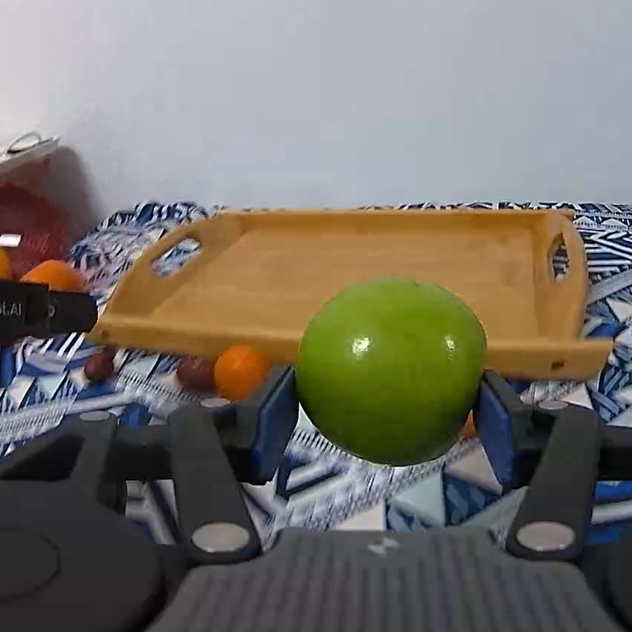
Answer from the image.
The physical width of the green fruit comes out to 4.3 cm.
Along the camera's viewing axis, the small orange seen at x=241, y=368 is 31.0 cm out.
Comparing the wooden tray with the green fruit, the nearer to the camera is the green fruit.
